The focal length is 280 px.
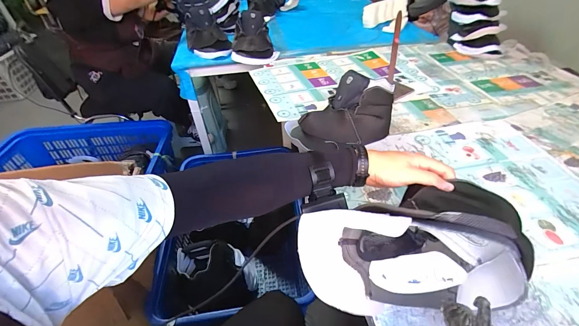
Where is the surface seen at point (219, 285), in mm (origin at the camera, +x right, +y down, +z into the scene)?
(-251, 439, 1019)

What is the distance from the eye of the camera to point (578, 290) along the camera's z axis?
413 millimetres

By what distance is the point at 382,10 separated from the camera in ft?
5.049

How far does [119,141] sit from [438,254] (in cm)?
158.5

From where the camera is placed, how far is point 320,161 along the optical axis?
16.65 inches

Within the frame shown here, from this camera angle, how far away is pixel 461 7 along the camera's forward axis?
1.151 meters

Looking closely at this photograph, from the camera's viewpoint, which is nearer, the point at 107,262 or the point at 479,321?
the point at 479,321

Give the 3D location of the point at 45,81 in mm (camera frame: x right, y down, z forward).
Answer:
(-1200, -399, 1425)

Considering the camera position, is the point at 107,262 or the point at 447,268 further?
the point at 447,268

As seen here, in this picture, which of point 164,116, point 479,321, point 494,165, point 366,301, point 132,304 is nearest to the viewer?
point 479,321

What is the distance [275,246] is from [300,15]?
4.439 feet

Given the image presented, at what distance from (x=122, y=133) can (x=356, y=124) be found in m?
1.320

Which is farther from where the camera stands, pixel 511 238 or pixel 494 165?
pixel 494 165

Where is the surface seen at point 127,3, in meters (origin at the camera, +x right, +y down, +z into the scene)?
(-0.663, -0.656, 1.184)

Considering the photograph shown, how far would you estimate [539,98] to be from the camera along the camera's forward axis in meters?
0.868

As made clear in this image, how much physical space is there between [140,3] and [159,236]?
1258 mm

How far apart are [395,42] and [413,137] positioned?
34.0 centimetres

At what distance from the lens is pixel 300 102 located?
0.882 m

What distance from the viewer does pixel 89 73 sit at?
4.752ft

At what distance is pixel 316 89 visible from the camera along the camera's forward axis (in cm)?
94.4

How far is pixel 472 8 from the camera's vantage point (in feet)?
3.684

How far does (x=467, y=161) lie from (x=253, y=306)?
2.071 feet

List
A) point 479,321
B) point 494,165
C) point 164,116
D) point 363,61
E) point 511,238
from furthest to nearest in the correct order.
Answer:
point 164,116, point 363,61, point 494,165, point 511,238, point 479,321
